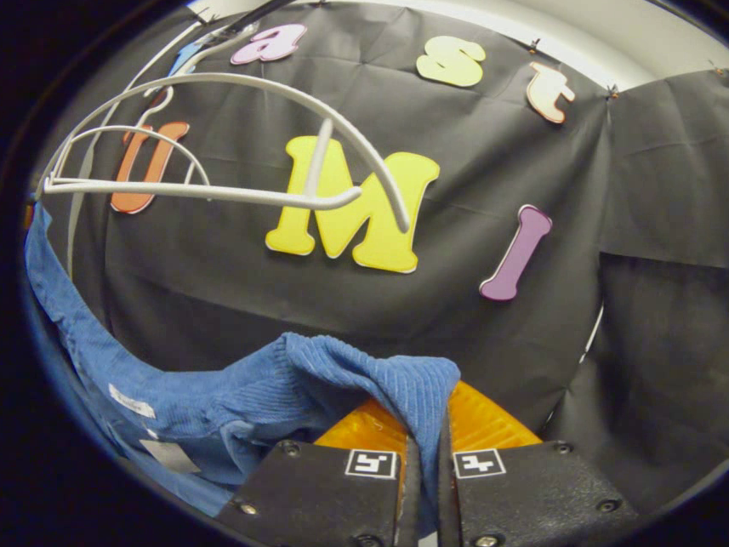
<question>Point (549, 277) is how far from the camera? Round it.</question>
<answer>about 62 cm</answer>
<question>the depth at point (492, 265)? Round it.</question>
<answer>about 61 cm</answer>
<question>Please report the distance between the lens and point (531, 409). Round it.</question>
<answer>about 70 cm</answer>
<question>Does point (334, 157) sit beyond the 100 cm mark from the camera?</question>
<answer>no</answer>
